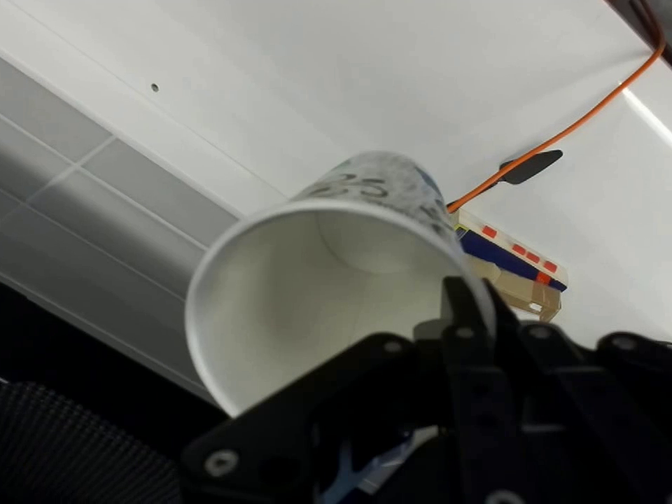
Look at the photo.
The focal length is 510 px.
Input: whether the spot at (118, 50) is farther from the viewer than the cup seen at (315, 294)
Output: yep
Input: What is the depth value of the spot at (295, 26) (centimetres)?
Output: In camera coordinates, the spot at (295, 26) has a depth of 78.8 cm.
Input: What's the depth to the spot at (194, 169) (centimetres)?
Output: The picture puts the spot at (194, 169) at a depth of 93.1 cm.
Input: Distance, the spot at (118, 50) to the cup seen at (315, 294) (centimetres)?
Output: Taking depth into account, the spot at (118, 50) and the cup seen at (315, 294) are 83.1 cm apart.
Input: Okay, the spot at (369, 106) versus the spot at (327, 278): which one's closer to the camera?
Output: For the spot at (369, 106) versus the spot at (327, 278), closer to the camera is the spot at (327, 278).
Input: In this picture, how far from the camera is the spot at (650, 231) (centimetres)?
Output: The distance between the camera and the spot at (650, 231) comes out to 84.7 cm.
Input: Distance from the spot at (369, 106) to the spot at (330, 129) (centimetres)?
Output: In the real scene, the spot at (330, 129) and the spot at (369, 106) are separated by 8.4 cm, point to point.
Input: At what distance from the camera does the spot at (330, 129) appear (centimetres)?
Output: The range from the camera to the spot at (330, 129) is 88.5 cm.
